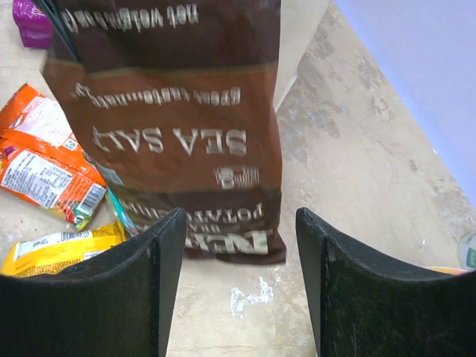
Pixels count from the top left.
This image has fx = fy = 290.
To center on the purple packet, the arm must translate left.
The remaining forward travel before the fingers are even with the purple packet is 32.0cm.
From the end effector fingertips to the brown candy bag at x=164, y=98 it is 8.4cm.
